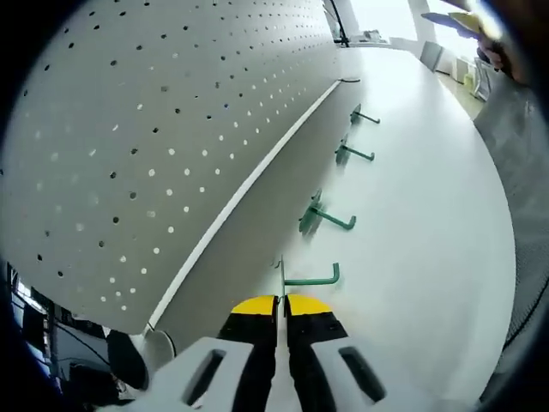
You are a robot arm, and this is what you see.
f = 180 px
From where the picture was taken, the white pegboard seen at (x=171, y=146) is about thirteen centimetres away.
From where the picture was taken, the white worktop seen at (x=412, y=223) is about thirteen centimetres away.
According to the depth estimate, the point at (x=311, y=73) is twenty-eight centimetres from the camera.
